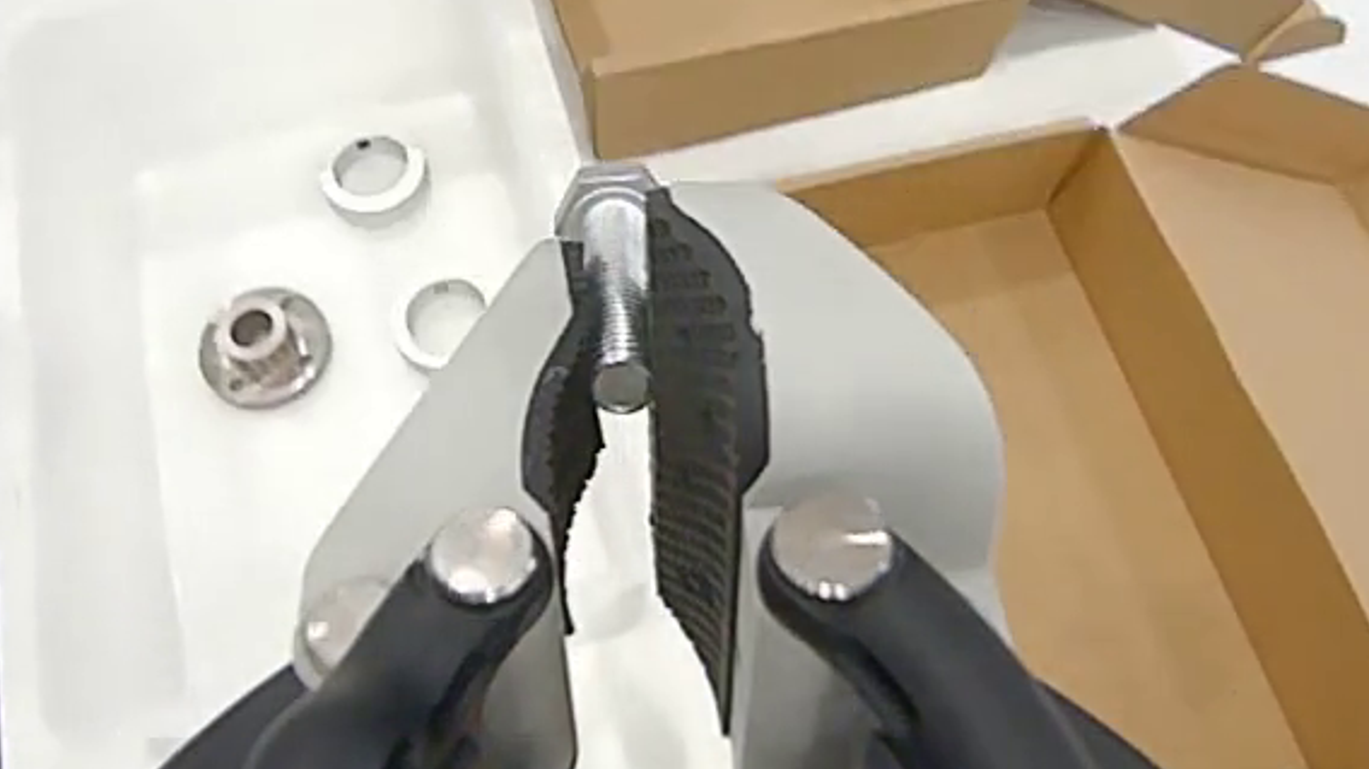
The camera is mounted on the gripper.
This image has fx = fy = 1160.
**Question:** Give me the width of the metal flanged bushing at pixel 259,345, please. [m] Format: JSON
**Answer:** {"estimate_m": 0.054}

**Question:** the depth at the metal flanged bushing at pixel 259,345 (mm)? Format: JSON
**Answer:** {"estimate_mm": 510}

